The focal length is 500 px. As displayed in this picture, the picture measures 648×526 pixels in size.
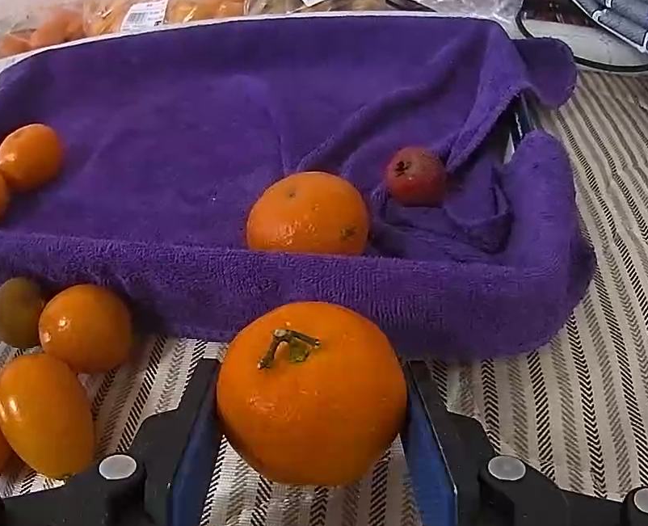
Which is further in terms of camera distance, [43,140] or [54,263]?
[43,140]

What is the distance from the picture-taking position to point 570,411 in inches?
5.27

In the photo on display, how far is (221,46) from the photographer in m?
0.296

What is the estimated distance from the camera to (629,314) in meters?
0.154

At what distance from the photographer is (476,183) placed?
0.628 ft

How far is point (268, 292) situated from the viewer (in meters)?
0.143

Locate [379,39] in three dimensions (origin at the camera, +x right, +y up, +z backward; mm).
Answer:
(33, 132, -273)

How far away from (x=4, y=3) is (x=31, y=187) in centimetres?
28.2

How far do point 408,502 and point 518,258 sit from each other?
0.081 metres

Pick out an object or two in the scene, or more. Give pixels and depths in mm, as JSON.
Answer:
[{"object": "large orange", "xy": [313, 393], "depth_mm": 94}, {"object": "brown-green fruit", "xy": [16, 313], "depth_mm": 160}, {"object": "small red fruit", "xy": [416, 175], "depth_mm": 182}]

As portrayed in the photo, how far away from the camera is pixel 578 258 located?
0.520ft

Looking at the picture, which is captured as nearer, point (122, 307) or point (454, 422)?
point (454, 422)

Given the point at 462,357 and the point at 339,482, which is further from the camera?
the point at 462,357

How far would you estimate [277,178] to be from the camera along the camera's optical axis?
0.714 feet

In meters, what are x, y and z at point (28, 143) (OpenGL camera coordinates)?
(-0.158, 0.063, -0.227)

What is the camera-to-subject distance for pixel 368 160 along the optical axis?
21.6 cm

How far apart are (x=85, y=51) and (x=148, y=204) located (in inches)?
7.30

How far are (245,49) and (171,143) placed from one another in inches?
3.48
